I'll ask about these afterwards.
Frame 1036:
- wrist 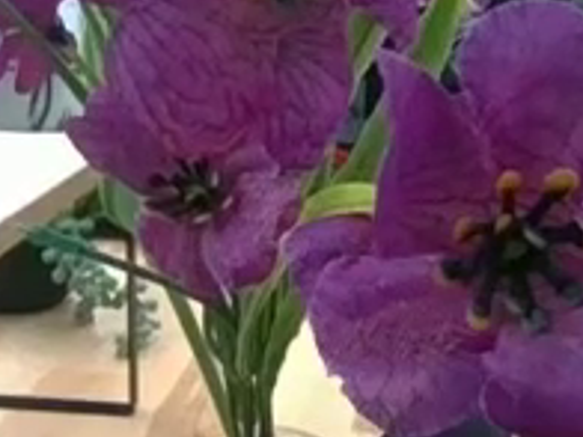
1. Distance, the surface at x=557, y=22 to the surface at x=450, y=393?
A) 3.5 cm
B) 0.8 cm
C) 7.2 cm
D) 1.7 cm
A
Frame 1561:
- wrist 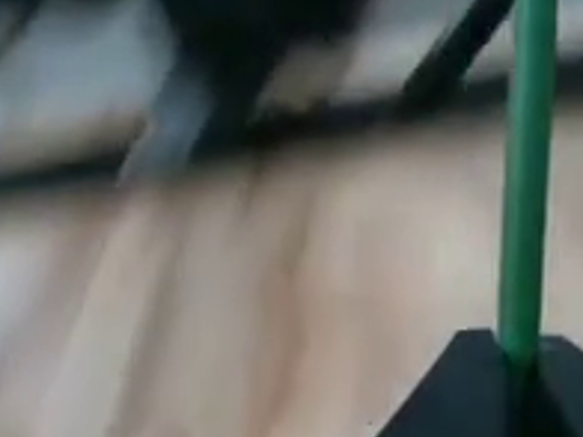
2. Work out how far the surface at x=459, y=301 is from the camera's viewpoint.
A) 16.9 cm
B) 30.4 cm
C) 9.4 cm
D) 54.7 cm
D
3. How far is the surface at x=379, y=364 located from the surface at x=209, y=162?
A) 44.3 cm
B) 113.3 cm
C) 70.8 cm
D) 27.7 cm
D
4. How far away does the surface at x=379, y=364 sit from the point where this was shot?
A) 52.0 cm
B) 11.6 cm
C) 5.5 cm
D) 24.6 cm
A
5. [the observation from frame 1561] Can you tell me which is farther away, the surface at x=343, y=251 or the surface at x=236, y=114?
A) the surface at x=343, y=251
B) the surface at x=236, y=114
B
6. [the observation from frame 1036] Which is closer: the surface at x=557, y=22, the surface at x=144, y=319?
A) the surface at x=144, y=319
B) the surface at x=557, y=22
B
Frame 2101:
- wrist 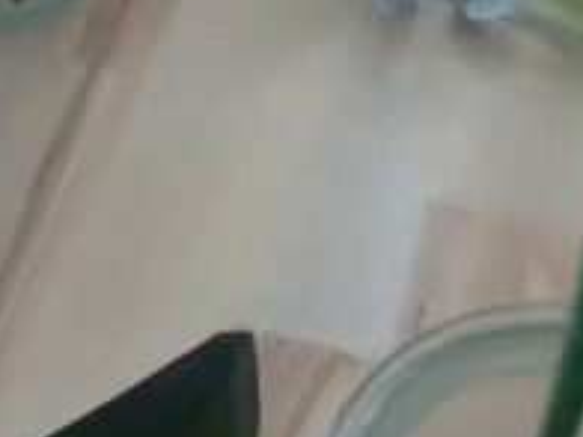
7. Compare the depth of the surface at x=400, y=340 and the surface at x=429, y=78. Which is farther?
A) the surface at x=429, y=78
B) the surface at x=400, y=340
A
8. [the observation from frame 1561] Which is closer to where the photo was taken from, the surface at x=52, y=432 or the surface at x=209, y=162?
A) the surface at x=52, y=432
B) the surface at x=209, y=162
A
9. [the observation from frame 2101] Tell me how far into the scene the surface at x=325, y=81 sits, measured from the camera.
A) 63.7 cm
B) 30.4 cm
B
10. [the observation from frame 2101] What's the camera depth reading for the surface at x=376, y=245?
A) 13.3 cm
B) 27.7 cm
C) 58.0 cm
B
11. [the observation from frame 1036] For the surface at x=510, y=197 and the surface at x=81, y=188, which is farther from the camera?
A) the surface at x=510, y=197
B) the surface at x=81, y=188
B
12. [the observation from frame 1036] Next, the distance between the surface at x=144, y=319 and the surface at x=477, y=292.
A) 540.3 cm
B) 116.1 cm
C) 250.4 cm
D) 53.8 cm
D
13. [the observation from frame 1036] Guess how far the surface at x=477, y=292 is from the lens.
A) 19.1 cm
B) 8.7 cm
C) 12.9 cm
B
